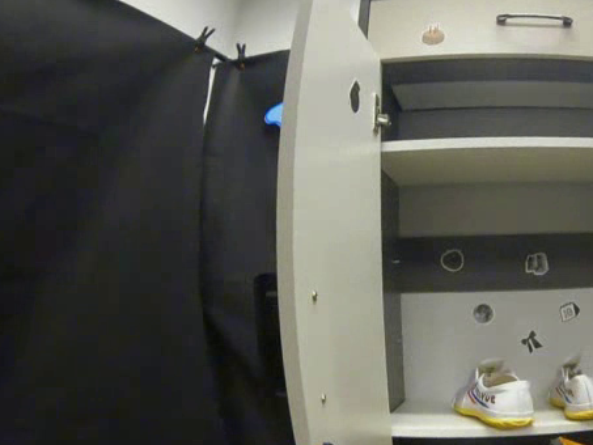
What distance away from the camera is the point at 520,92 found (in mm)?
616

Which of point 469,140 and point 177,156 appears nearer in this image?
point 469,140

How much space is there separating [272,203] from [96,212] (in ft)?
1.528

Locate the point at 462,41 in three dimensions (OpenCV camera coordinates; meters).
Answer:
(0.208, -0.300, 0.513)

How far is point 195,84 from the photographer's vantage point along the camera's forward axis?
3.704 feet

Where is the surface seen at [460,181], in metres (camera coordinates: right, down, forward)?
(0.296, -0.091, 0.725)

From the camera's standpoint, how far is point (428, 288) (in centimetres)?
74.9

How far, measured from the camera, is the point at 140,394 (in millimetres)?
869

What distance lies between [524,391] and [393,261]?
35.2cm

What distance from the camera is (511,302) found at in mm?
684

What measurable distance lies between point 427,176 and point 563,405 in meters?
0.481

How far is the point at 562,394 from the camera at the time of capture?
47.0cm

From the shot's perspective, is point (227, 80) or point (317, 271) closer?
point (317, 271)

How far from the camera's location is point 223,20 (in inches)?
64.90

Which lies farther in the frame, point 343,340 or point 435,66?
point 435,66

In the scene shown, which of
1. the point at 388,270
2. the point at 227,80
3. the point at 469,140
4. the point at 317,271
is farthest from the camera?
the point at 227,80

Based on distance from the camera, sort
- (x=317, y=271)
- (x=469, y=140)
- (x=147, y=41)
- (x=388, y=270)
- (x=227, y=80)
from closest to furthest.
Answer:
(x=317, y=271) < (x=469, y=140) < (x=388, y=270) < (x=147, y=41) < (x=227, y=80)

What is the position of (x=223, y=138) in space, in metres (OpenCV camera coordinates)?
(-0.222, -0.270, 1.178)

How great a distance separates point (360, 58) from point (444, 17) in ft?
0.622

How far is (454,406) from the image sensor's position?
576 millimetres

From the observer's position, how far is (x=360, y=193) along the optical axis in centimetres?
46.1

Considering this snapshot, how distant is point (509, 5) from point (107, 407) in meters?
1.135

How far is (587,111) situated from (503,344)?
560mm
